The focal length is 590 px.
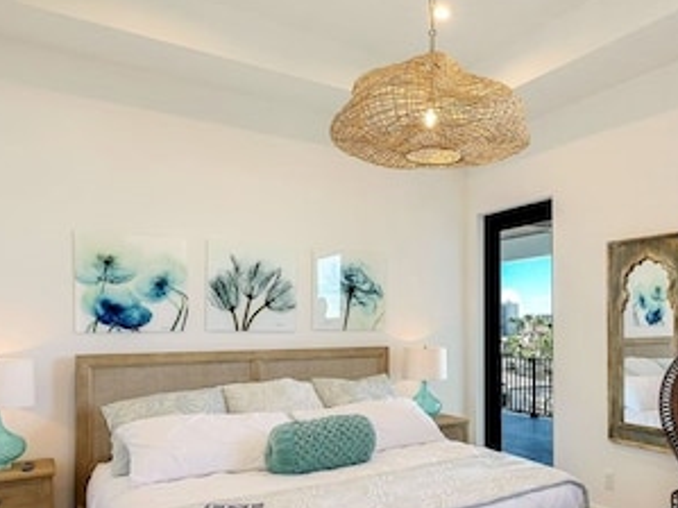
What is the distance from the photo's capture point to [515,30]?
3.83 metres

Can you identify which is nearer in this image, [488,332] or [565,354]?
[565,354]

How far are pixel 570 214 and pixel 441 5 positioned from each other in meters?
1.59

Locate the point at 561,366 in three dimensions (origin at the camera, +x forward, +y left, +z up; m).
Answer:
(3.97, -1.62, -0.82)

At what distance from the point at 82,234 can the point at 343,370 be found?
180 centimetres

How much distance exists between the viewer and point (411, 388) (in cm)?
441

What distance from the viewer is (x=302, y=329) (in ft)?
14.3

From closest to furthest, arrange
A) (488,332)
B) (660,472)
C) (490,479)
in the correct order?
(490,479) → (660,472) → (488,332)

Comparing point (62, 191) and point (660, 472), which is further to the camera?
point (62, 191)

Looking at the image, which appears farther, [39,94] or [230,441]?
[39,94]

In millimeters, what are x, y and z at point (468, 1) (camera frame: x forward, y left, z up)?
(3556, -796, 1464)

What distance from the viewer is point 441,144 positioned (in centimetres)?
262

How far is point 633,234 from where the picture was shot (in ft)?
11.4

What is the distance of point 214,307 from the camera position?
4.13 m

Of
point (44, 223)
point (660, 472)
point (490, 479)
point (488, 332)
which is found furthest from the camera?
point (488, 332)

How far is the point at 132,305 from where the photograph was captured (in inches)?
156

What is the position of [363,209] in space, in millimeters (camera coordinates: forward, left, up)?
(4701, -243, 320)

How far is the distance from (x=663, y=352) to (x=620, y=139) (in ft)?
4.66

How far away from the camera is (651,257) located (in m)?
3.31

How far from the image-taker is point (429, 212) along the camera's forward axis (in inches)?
195

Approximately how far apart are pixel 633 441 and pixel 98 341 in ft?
11.0

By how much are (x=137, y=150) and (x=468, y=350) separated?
9.28ft

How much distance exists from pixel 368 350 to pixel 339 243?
831 mm
